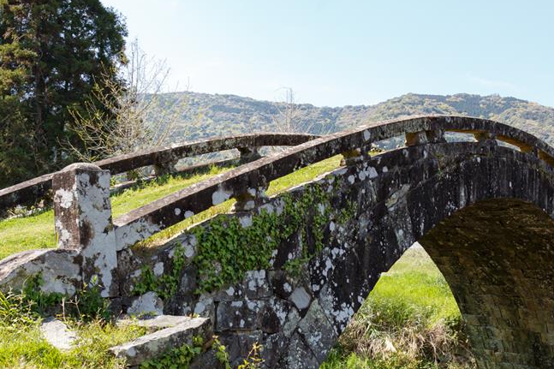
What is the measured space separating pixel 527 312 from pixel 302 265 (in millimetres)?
9681

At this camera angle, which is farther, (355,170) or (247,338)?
(355,170)

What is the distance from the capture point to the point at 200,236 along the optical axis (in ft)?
16.8

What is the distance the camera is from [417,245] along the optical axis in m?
25.1

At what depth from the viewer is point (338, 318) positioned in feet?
19.9

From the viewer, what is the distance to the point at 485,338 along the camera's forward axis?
13.6 metres

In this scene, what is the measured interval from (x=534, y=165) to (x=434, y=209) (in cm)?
372

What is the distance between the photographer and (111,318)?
4.61 meters

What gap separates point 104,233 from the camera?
4.66m

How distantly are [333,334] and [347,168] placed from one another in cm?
181

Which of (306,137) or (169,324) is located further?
(306,137)

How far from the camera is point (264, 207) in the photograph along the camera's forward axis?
5.57 m

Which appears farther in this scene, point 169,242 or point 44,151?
point 44,151

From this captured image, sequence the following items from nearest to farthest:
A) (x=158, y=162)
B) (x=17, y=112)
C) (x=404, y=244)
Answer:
(x=404, y=244) < (x=158, y=162) < (x=17, y=112)

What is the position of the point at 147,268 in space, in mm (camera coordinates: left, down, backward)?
(1039, 689, -4841)

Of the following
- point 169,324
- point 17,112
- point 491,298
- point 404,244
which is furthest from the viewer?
point 17,112

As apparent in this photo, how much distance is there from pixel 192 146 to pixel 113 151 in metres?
11.1

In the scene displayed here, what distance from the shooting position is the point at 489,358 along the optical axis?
13.7 m

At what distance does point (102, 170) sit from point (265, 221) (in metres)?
1.53

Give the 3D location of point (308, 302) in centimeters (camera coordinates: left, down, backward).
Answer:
(-32, 119, -582)

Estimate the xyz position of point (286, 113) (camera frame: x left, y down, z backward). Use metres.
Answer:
(-0.55, -3.58, -30.72)

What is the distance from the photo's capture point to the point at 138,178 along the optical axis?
1093 centimetres

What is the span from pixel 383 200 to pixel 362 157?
61cm
